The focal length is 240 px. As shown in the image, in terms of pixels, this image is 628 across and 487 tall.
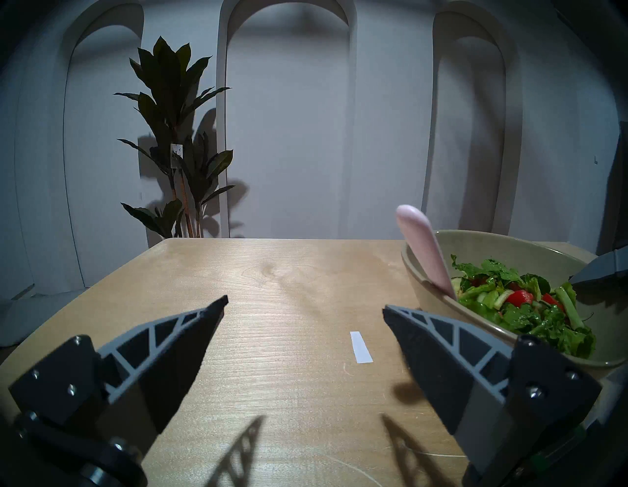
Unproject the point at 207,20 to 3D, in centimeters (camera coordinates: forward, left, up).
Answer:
(118.9, 65.1, 139.2)

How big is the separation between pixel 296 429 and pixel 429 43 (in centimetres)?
209.3

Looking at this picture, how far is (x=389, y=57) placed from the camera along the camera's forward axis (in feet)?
4.549

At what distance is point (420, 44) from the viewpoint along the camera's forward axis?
1362 millimetres

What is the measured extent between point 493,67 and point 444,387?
265.7cm

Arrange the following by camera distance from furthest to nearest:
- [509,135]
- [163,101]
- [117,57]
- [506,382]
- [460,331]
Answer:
1. [509,135]
2. [117,57]
3. [163,101]
4. [460,331]
5. [506,382]

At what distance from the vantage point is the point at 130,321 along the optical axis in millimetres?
243

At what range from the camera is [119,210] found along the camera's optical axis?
5.391ft

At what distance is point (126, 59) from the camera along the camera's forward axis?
1.298 meters

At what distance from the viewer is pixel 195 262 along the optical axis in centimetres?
42.0

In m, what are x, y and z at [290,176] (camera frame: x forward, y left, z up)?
(1.726, 0.162, 0.500)

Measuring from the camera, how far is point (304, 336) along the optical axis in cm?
24.3

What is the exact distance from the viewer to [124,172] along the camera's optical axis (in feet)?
5.116

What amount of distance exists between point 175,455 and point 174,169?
149.0cm

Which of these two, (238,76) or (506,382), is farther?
(238,76)

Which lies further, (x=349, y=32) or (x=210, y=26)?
(x=349, y=32)

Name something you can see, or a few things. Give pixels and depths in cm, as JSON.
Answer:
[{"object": "white tape strip", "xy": [360, 346], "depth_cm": 22.8}]

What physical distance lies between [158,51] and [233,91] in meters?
0.690
